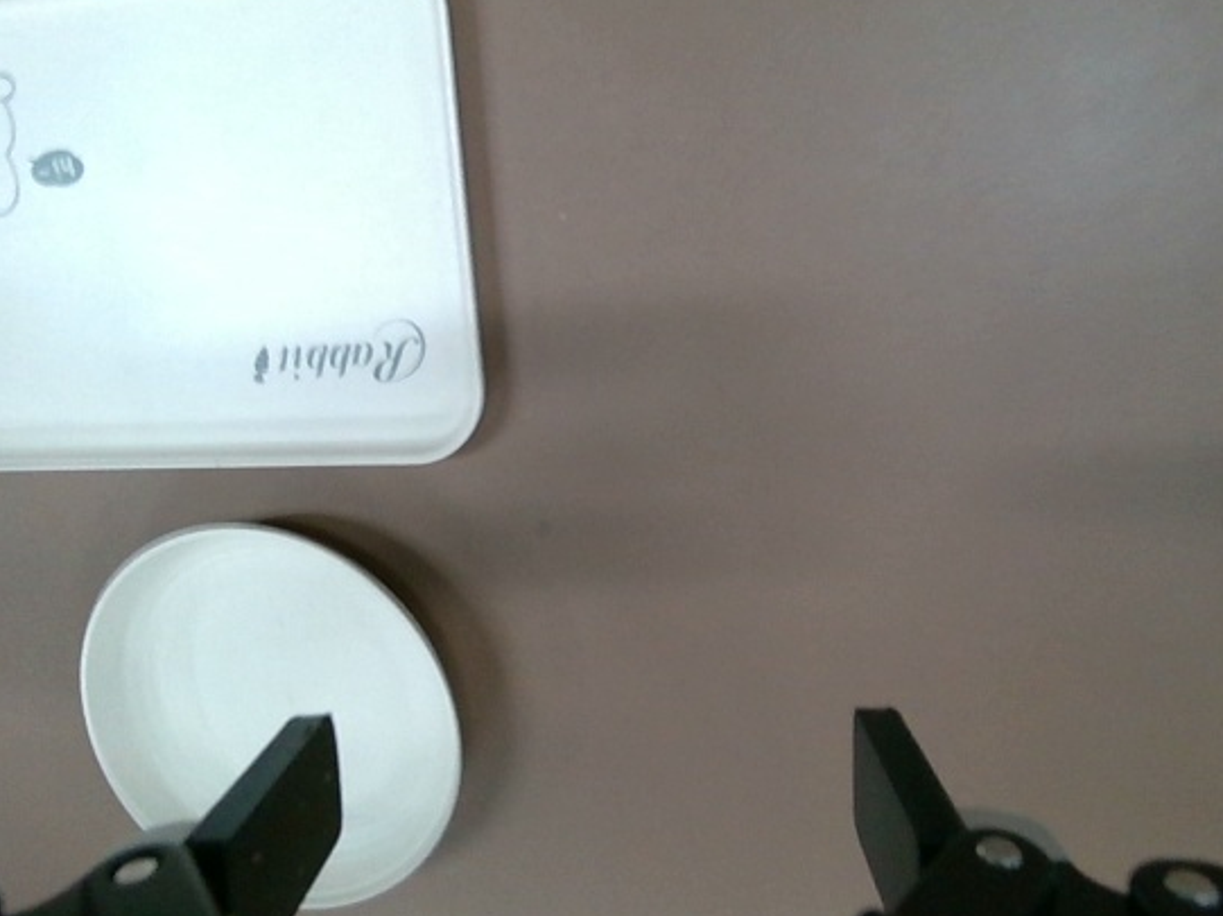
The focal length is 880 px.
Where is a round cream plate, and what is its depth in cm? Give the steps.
Location: (263, 709)
Opposite edges: (90, 619), (455, 794)
Apparent span = √((455 - 90)² + (794 - 619)²) = 405 px
Physical span ≈ 19.5 cm
Distance = focal length · physical span / apparent span = 880 · 19.5 / 405 = 42.4 cm
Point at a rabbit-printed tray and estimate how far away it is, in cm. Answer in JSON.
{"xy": [200, 202], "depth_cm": 38.4}
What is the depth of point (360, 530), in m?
0.406
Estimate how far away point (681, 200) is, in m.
0.349
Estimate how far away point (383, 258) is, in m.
0.374
